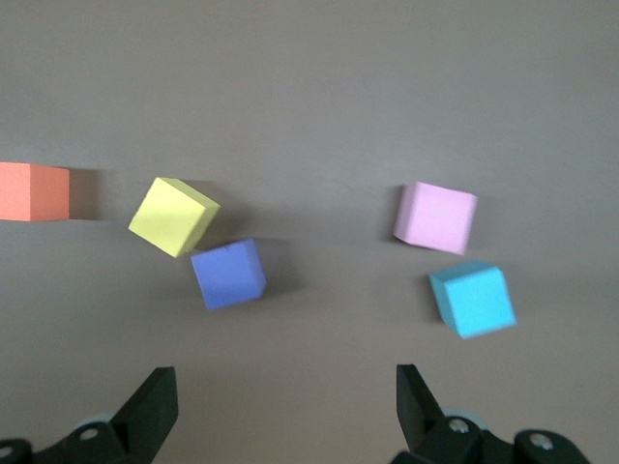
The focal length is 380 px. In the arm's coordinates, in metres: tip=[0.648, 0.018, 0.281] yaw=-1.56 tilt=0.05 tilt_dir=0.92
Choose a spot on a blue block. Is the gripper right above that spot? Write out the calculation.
Blue block: pixel (472, 298)
Going straight down, the gripper lands at: (309, 263)
Offset right in the image: about 0.171 m
Offset up in the image: about -0.030 m
Image right, in the arm's axes = (cos(yaw), sin(yaw)) = (cos(-1.56), sin(-1.56)) = (0.011, -1.000)
Image up, in the arm's axes = (-sin(yaw), cos(yaw)) = (1.000, 0.011)
Move = offset right * image right + offset up * image up = 0.171 * (0.011, -1.000) + (-0.030) * (1.000, 0.011) = (-0.028, -0.171) m
New position = tip + move = (0.648, 0.018) + (-0.028, -0.171) = (0.620, -0.153) m
Length of the move = sqrt((-0.028)^2 + (-0.171)^2) = 0.173 m
Lined up (within 0.02 m)? 0.173 >= 0.02, so no
